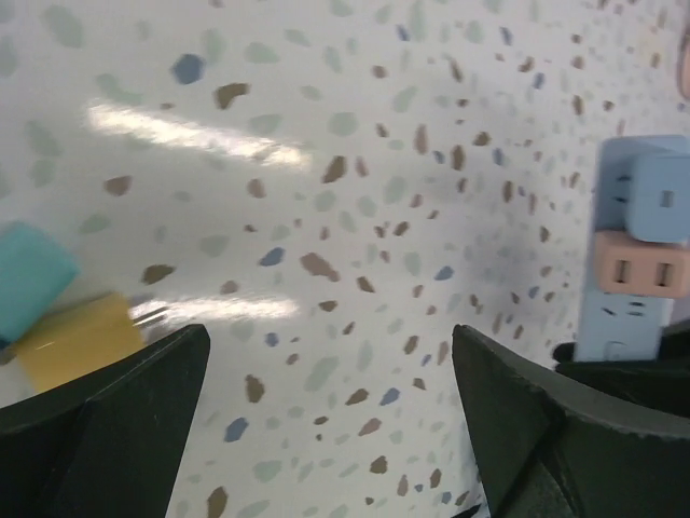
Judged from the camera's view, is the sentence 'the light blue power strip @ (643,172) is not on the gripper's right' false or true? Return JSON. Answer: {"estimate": "false"}
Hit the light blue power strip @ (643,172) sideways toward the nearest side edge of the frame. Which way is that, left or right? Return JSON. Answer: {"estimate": "right"}
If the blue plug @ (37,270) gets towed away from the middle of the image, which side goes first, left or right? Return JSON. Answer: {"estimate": "left"}
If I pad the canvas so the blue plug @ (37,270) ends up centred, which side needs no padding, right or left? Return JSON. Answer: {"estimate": "right"}
